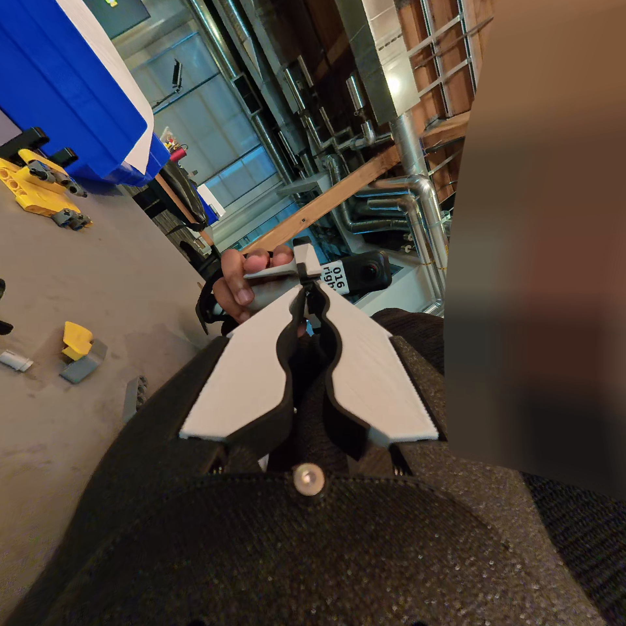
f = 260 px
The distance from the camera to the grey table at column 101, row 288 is 20 cm.
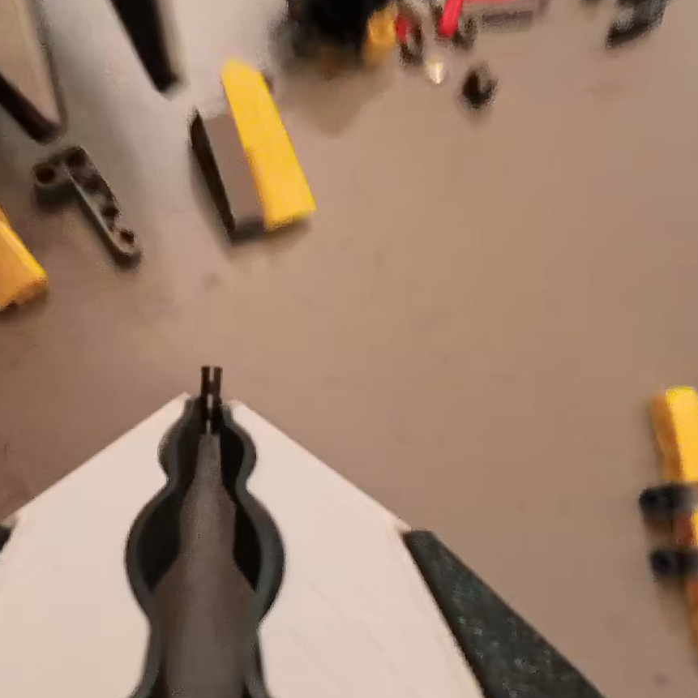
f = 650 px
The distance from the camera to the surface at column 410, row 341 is 19 cm.
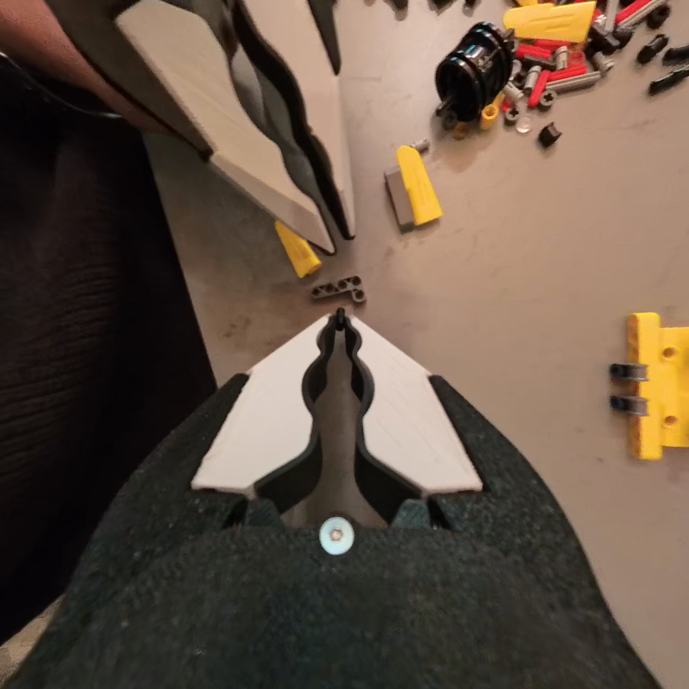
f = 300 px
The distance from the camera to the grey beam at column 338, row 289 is 17 cm.
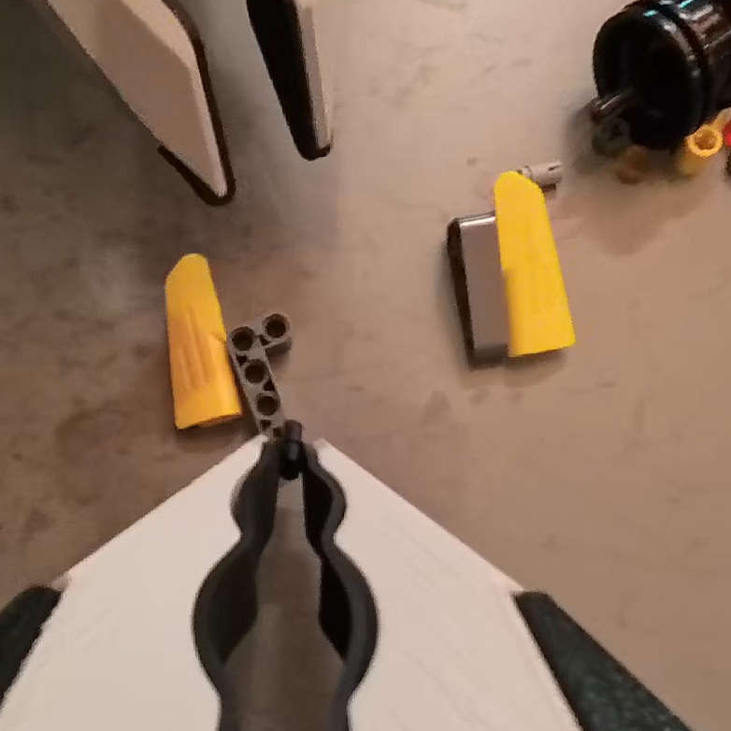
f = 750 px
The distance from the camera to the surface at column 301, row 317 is 18 cm.
